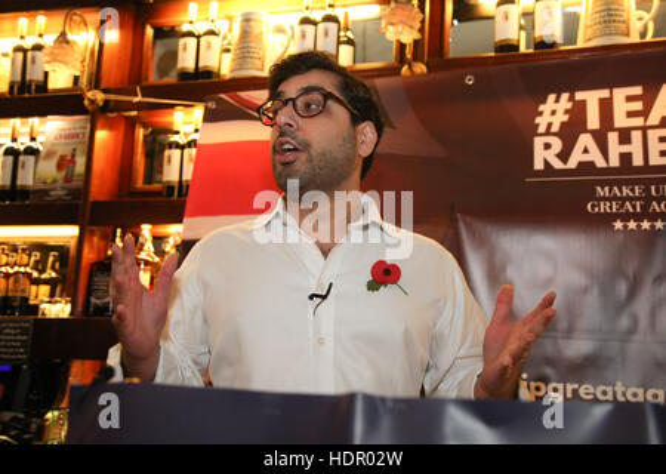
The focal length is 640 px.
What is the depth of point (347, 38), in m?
2.824
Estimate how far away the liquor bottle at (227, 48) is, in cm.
304.1
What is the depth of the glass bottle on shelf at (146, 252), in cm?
297.3
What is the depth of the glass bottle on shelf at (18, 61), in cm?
332.0
